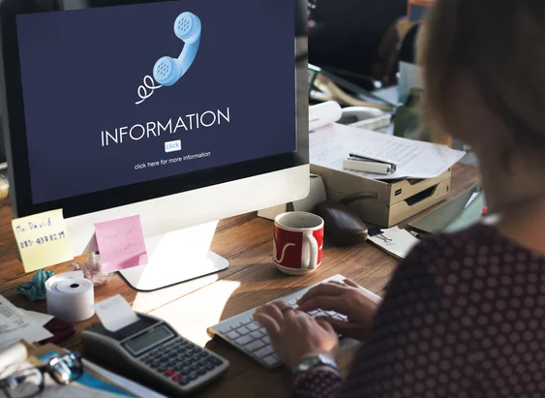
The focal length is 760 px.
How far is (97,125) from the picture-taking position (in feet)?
4.02

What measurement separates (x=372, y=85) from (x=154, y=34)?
67.9 inches

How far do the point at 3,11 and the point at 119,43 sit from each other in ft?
0.61

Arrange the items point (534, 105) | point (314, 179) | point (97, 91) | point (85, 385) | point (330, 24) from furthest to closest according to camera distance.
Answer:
point (330, 24) → point (314, 179) → point (97, 91) → point (85, 385) → point (534, 105)

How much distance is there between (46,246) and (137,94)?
29 cm

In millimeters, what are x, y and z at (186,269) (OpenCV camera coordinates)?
(-156, 128, 1378)

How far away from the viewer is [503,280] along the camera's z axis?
822mm

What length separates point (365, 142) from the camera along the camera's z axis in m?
1.81

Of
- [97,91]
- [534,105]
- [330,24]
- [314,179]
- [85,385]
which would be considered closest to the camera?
[534,105]

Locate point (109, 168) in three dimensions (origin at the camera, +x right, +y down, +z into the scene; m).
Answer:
(-0.27, -0.05, 1.26)

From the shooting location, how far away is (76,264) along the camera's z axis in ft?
4.42

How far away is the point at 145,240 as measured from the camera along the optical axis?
144 cm

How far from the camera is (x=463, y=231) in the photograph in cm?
83

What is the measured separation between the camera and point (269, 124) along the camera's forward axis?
4.67 feet

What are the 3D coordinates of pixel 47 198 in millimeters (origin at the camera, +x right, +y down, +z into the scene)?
(-356, -2, 1204)

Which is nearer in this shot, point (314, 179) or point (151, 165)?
point (151, 165)

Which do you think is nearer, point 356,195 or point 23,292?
point 23,292

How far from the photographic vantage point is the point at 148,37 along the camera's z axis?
123cm

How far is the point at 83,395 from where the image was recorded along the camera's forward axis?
98 centimetres

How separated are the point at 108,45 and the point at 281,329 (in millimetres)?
518

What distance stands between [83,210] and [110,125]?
0.48 ft

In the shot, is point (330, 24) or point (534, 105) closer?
point (534, 105)

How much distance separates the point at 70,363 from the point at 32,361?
52mm
